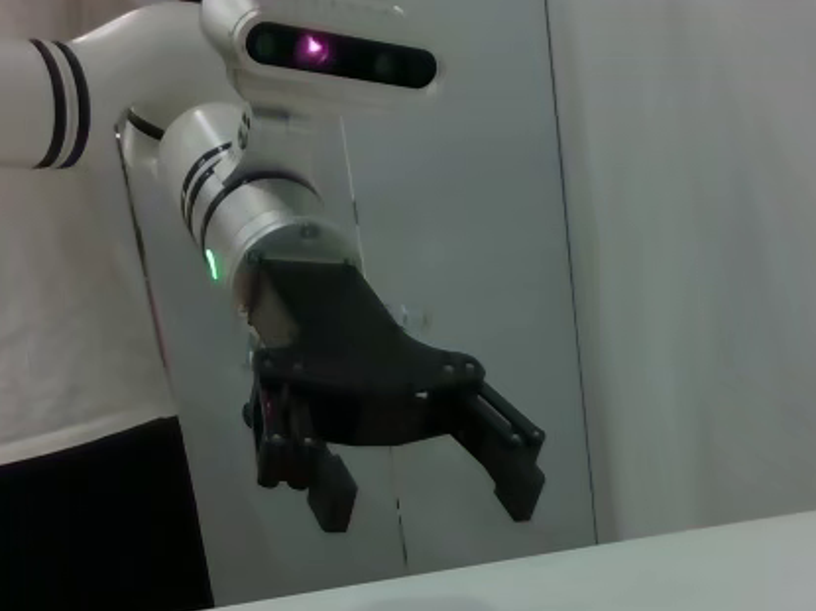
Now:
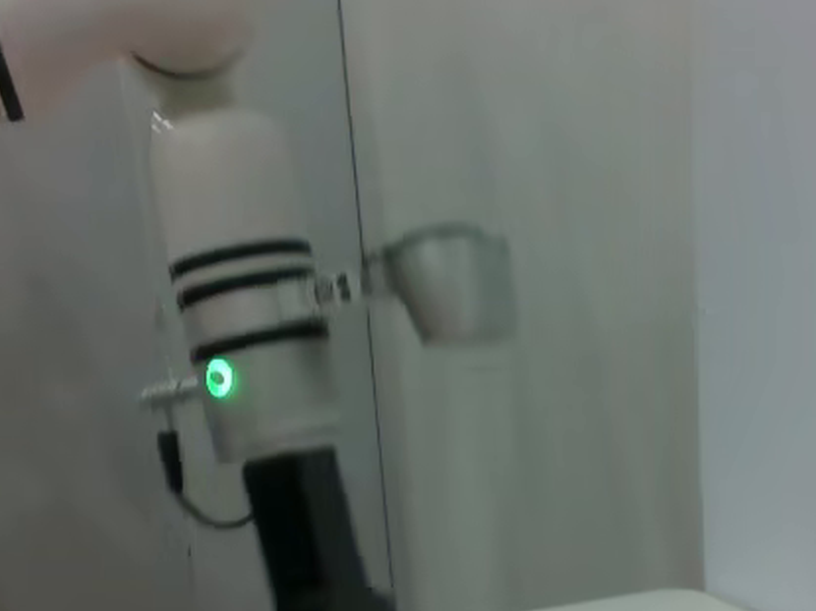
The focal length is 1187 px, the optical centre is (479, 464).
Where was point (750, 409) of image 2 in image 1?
out of view
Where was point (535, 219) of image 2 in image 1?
[742, 90]
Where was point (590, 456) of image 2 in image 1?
[800, 350]
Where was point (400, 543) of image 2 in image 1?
[597, 438]
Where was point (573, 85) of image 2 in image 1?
out of view
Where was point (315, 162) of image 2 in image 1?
[508, 40]
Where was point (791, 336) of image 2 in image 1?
out of view
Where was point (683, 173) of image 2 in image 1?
out of view
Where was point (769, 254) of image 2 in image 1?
out of view
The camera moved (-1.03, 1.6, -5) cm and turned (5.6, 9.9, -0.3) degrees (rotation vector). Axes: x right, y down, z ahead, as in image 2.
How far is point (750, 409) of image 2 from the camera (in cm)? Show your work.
Match in image 1: out of view, so can't triangulate
Depth by eye ≈ 88.5 cm
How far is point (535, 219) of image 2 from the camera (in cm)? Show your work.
Match in image 1: (742, 90)
Lens distortion: small
With the camera's turn undone = (742, 90) rotated by (-5.6, -9.9, 0.3) degrees = (530, 222)
Disparity in x = 530 - 535 = -5 px, too small to triangulate
Depth by eye ≈ 149.9 cm
